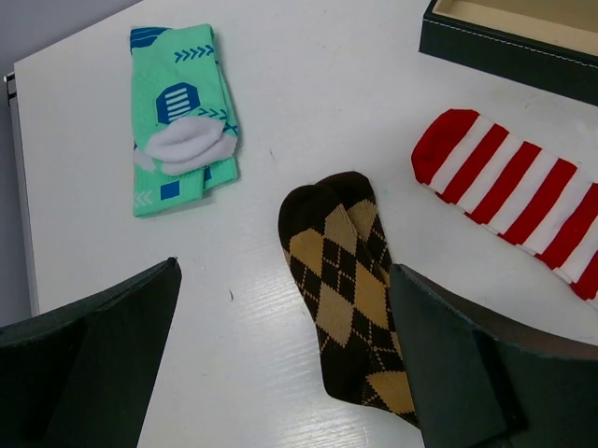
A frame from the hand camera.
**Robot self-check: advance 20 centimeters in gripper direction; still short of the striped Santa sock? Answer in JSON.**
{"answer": false}

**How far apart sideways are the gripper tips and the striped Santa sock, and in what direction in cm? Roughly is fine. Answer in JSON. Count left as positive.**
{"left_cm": -20}

